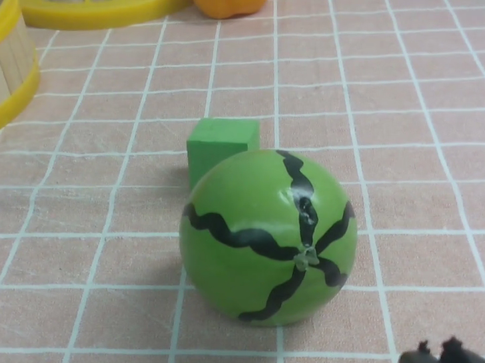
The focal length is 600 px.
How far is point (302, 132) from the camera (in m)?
0.391
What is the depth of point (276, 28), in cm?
50.3
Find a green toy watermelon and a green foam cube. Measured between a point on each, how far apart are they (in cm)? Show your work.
Green toy watermelon: at (268, 231), depth ≈ 23.2 cm
Green foam cube: at (224, 137), depth ≈ 32.9 cm
Offset in the image plane ≈ 5.5 cm
Depth offset = 32.9 - 23.2 = 9.7 cm
Total distance = sqrt(offset in the image plane^2 + depth offset^2) = sqrt(5.5^2 + 9.7^2) = 11.2 cm
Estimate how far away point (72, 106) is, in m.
0.447
